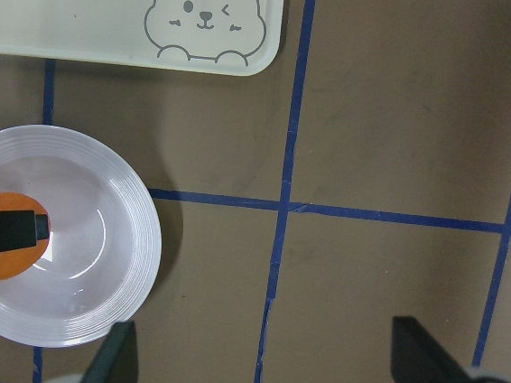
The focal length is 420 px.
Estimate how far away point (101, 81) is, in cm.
41.0
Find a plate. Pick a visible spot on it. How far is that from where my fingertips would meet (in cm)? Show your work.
Where the fingertips would meet: pixel (261, 328), depth: about 16.0 cm
Plate: pixel (93, 276), depth: about 43.6 cm
Forward = object depth - fingertip depth = 43.6 - 16.0 = 27.6 cm
Right of the fingertips: about -15.4 cm
Down from the fingertips: about 4.6 cm
Distance = sqrt(forward^2 + right^2 + down^2) = sqrt(27.6^2 + (-15.4)^2 + 4.6^2) = 31.9 cm
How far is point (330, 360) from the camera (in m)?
0.463
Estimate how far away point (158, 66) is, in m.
0.404
